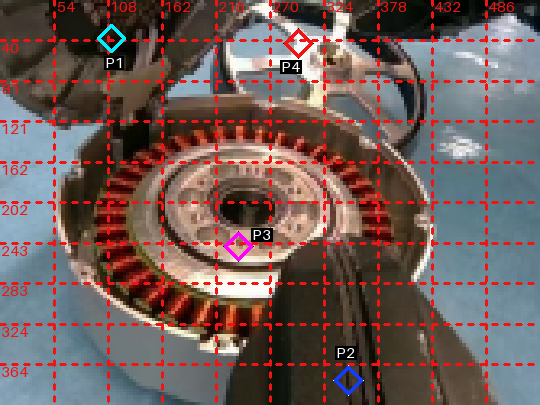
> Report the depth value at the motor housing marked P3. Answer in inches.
5.5
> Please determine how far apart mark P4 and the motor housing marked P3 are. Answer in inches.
4.1
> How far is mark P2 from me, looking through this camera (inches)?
2.6
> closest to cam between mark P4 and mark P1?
mark P1
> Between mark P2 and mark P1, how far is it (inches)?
4.6
